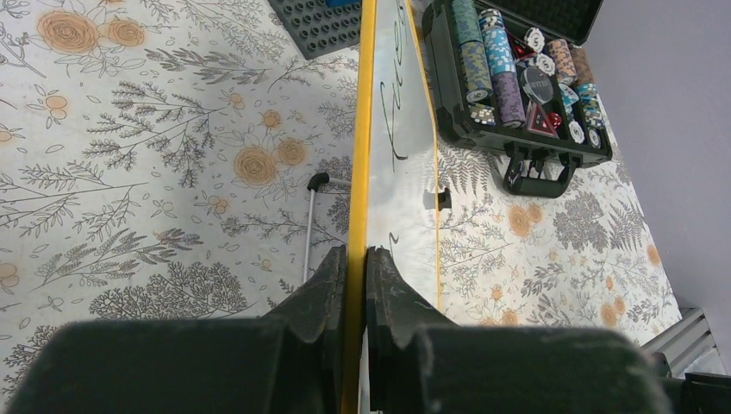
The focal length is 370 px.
Left or right: where is the grey studded baseplate relative to the jaws? Left
How far must you still advance to be level with the grey studded baseplate? (Unit: centimetres) Round it. Around 35 centimeters
